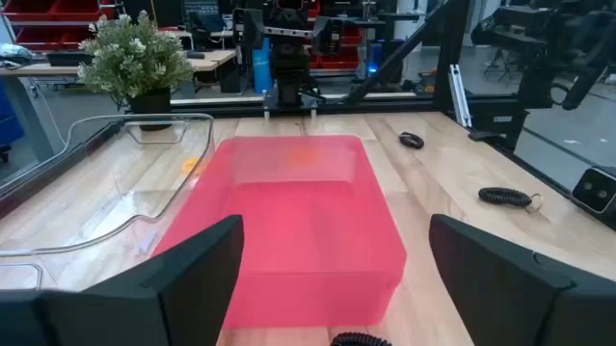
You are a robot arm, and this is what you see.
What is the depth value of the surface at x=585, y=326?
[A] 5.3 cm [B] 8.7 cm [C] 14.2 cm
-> A
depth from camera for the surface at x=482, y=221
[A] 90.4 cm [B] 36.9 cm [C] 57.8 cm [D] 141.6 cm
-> B
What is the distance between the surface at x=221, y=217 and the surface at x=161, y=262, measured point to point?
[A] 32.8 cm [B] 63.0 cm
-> A
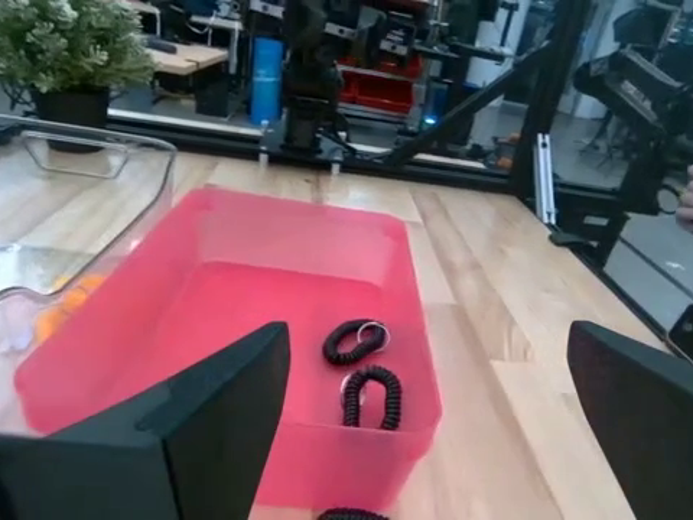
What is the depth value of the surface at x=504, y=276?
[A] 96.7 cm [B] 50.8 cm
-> B
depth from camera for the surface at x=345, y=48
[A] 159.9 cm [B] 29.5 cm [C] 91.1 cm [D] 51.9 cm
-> D
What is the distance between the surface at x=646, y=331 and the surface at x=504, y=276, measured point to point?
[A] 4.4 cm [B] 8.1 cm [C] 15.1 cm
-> C
